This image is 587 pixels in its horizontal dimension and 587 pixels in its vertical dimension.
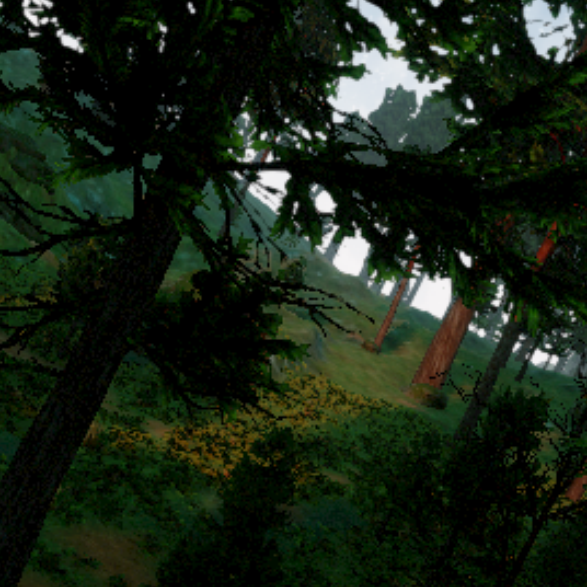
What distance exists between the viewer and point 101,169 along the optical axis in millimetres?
6701

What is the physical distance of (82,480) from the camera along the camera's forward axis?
1694 cm

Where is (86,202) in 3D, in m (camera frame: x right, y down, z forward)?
(-18.21, -7.39, 64.57)

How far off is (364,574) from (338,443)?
11.8 meters

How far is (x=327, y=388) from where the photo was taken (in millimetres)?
36741

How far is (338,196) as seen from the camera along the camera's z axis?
24.6 ft

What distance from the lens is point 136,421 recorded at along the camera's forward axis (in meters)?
22.9

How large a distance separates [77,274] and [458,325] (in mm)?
25683

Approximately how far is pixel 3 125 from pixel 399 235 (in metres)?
51.6

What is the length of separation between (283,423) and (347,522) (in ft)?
29.4

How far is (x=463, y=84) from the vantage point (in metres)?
47.1

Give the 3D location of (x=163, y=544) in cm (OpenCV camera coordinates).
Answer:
(-306, 589, 1560)

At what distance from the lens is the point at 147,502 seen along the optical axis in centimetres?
1719

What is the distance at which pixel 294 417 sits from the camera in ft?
97.5

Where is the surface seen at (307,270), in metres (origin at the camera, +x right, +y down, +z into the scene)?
(1.41, -1.71, 70.63)

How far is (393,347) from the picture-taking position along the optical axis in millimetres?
59060
